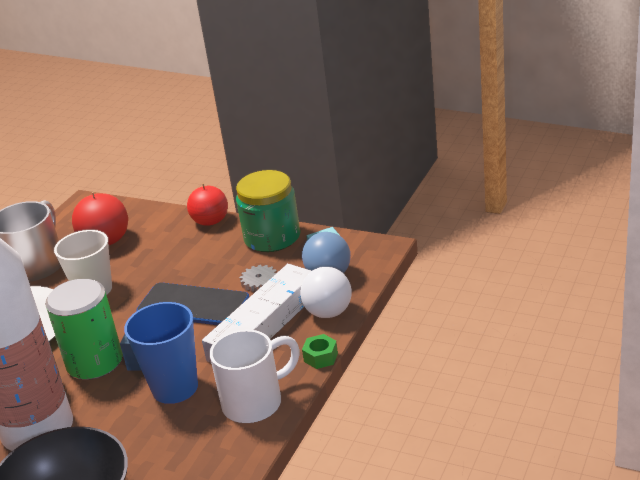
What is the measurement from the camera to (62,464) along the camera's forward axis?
1.173 m

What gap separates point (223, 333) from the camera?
1.309 meters

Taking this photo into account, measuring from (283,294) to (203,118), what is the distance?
2454 millimetres

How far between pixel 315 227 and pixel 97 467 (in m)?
0.536

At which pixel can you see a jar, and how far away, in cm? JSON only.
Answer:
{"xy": [267, 211], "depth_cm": 147.1}

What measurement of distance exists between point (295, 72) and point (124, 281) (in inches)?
43.20

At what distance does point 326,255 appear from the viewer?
55.03 inches

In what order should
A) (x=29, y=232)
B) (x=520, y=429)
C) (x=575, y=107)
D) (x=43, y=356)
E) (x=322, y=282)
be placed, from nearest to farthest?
(x=43, y=356) → (x=322, y=282) → (x=29, y=232) → (x=520, y=429) → (x=575, y=107)

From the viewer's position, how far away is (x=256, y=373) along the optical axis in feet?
3.884

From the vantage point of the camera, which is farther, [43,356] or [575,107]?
[575,107]

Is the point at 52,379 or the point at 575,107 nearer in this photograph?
the point at 52,379

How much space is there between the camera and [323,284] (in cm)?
132.9

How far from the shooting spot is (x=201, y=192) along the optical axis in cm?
157.0

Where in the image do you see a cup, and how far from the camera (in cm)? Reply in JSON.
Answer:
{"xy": [167, 357], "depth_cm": 121.3}

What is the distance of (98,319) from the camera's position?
1.280 m

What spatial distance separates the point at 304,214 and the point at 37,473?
1.596 meters

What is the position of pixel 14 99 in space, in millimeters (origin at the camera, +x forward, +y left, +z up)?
(4074, 1194, 549)

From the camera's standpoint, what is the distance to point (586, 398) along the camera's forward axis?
7.608ft

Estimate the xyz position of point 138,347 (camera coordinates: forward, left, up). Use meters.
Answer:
(1.208, 0.210, -0.125)
